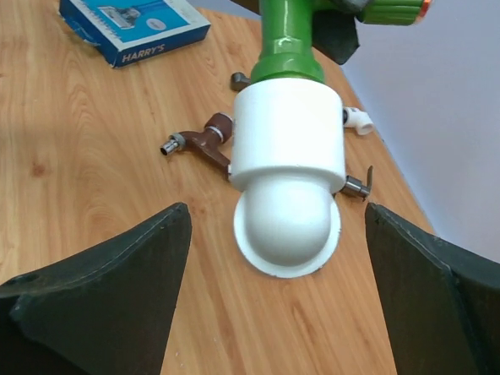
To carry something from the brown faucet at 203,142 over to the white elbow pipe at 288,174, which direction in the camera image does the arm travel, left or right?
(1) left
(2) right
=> 2
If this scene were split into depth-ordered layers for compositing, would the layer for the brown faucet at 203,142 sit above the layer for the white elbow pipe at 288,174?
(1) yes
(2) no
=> 2
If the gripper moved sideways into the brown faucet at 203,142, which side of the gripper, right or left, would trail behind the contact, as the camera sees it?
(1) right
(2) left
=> 1
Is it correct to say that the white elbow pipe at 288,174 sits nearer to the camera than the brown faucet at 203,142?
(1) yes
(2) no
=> 1
